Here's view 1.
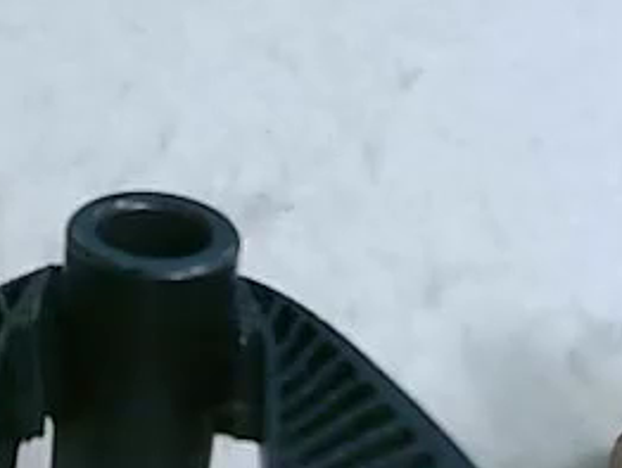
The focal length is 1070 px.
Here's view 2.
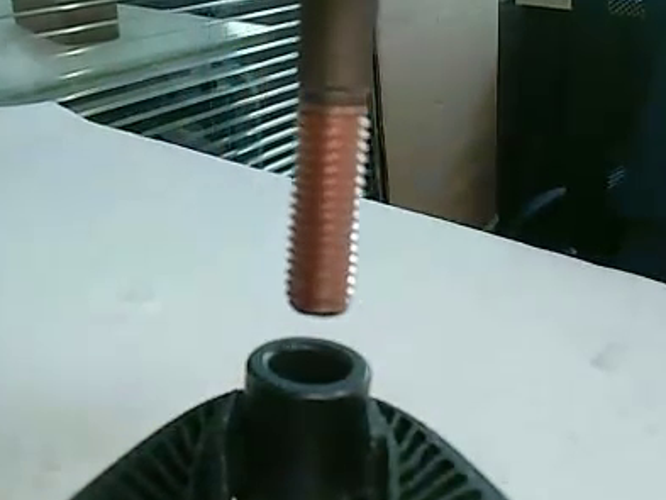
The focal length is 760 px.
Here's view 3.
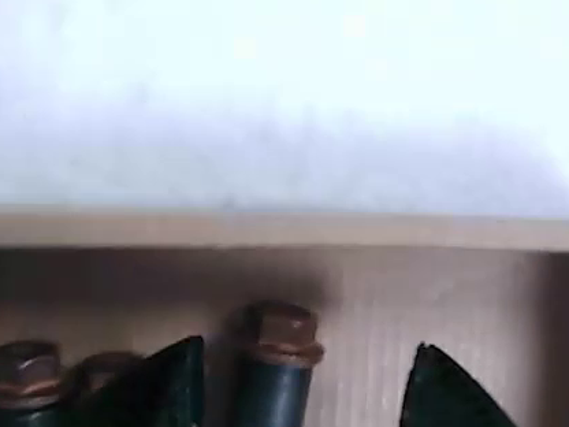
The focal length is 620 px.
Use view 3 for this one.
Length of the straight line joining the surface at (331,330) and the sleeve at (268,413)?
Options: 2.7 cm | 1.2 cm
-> 2.7 cm
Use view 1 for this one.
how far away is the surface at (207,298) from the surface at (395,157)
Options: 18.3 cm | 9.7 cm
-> 18.3 cm
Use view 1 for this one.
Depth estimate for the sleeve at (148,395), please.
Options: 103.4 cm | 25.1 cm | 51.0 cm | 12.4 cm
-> 12.4 cm
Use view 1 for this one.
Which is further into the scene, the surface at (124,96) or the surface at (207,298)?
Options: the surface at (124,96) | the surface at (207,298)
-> the surface at (124,96)
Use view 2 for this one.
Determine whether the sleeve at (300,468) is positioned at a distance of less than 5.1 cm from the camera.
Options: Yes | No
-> No
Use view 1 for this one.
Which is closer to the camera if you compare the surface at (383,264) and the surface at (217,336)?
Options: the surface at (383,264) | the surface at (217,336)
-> the surface at (217,336)
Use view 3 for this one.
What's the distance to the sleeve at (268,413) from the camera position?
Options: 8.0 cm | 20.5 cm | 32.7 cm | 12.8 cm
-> 12.8 cm
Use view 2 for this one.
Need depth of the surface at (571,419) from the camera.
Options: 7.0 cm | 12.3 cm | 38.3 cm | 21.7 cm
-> 38.3 cm
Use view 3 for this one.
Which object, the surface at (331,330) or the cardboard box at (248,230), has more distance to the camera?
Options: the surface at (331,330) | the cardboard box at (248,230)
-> the surface at (331,330)
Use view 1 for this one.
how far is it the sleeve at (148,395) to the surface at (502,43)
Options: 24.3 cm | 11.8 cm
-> 24.3 cm
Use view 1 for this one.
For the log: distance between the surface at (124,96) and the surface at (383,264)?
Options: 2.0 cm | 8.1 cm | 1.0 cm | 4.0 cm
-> 8.1 cm
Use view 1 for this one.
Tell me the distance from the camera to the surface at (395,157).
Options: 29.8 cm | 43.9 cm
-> 29.8 cm
